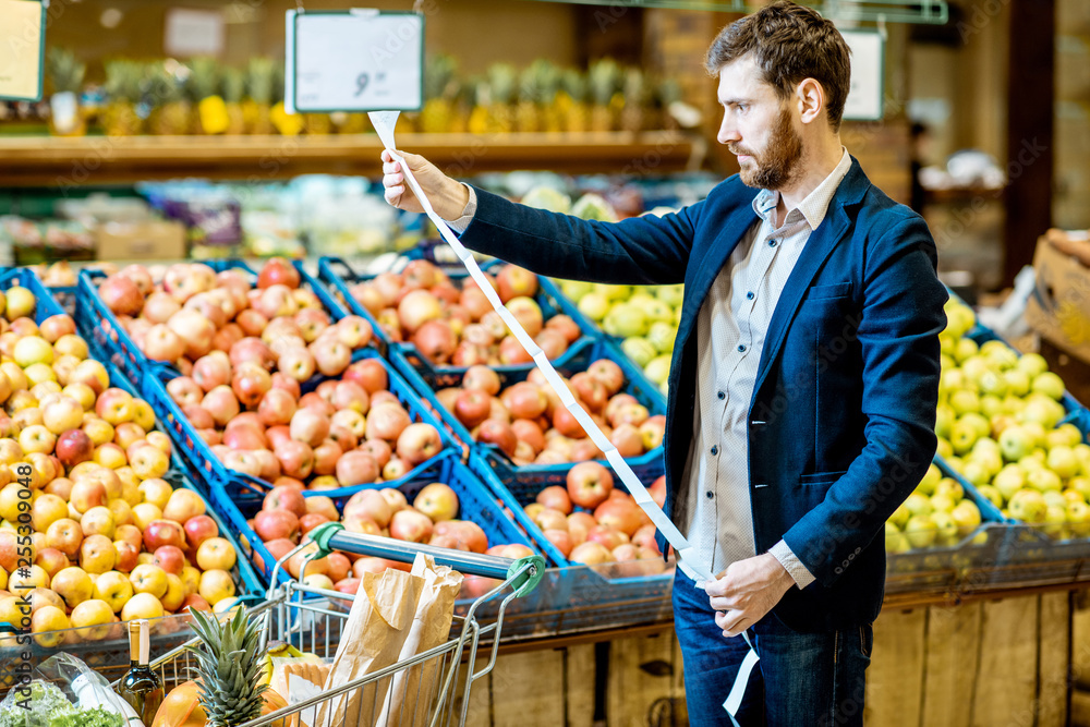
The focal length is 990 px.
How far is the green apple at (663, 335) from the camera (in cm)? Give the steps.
Edges: (661, 321), (661, 352)
Actual size ~ 9.7 cm
Apparent size = 352 - 321 = 31 px
Depth = focal length * actual size / apparent size = 990 * 9.7 / 31 = 309.8 cm
